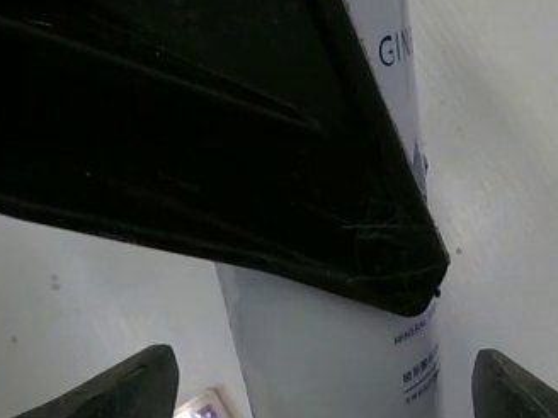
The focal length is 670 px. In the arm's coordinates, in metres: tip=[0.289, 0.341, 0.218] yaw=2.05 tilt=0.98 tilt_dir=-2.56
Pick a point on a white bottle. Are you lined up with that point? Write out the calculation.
White bottle: at (341, 372)
Going straight down, the gripper lands at: (320, 364)
Gap right in the image ≈ 0.006 m
Gap up in the image ≈ -0.001 m
Image right, in the arm's axes = (cos(yaw), sin(yaw)) = (cos(2.05), sin(2.05)) = (-0.461, 0.887)
Image up, in the arm's axes = (-sin(yaw), cos(yaw)) = (-0.887, -0.461)
Move = gap right · image right + gap up · image up = 0.006 · (-0.461, 0.887) + (-0.001) · (-0.887, -0.461) = (-0.002, 0.006) m
Target = tip + move = (0.289, 0.341) + (-0.002, 0.006) = (0.287, 0.347) m
Distance to move = √((-0.002)² + 0.006²) = 0.006 m
Lined up (within 0.02 m)? 0.006 < 0.02, so yes
